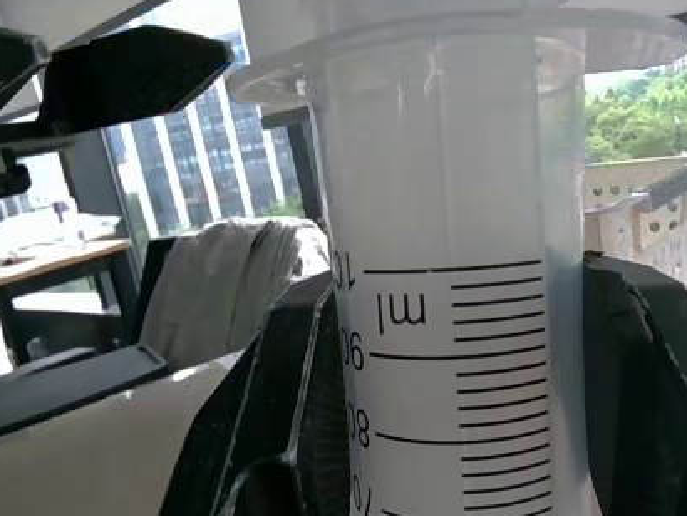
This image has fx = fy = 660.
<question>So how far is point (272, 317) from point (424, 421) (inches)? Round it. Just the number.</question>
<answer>1</answer>
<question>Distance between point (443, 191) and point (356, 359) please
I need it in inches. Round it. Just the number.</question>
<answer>1</answer>
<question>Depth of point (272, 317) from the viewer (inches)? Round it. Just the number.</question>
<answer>3</answer>
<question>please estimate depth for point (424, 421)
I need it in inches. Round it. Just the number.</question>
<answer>3</answer>
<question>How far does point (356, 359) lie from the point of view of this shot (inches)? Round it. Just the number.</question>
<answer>3</answer>
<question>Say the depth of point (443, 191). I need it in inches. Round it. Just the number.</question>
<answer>3</answer>
